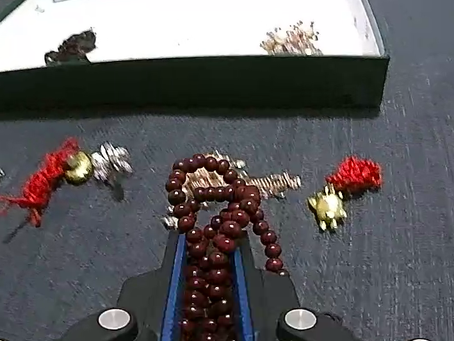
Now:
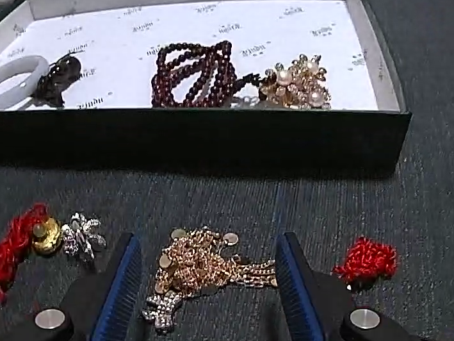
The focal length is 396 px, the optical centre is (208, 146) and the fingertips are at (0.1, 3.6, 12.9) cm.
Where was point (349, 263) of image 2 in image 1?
[340, 174]
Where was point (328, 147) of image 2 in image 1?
[320, 89]
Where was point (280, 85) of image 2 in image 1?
[277, 43]
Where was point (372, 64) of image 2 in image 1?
[360, 27]
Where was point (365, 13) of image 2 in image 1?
out of view
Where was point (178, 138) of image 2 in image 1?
[191, 82]
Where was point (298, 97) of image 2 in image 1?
[293, 52]
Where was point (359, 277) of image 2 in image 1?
[349, 186]
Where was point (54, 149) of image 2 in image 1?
[81, 98]
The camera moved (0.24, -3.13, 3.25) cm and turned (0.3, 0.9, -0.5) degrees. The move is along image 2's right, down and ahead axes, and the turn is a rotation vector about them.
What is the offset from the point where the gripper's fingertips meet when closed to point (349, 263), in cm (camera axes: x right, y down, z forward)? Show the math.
Same point in image 1: (340, 174)
Lens distortion: too large to triangulate
Depth ≈ 14.2 cm
Right of the camera ≈ 5.5 cm
Down from the camera ≈ 4.5 cm
Offset = (right, down, depth) - fingertips = (5.5, 4.5, 14.2) - (0.1, 3.6, 12.9) = (5.4, 0.9, 1.3) cm
Is that point where the fingertips would close? no
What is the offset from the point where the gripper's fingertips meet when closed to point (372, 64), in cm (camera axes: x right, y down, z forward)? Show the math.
Same point in image 1: (360, 27)
Lens distortion: too large to triangulate
Depth ≈ 23.2 cm
Right of the camera ≈ 10.4 cm
Down from the camera ≈ -5.2 cm
Offset = (right, down, depth) - fingertips = (10.4, -5.2, 23.2) - (0.1, 3.6, 12.9) = (10.3, -8.8, 10.3) cm
Is that point where the fingertips would close? no
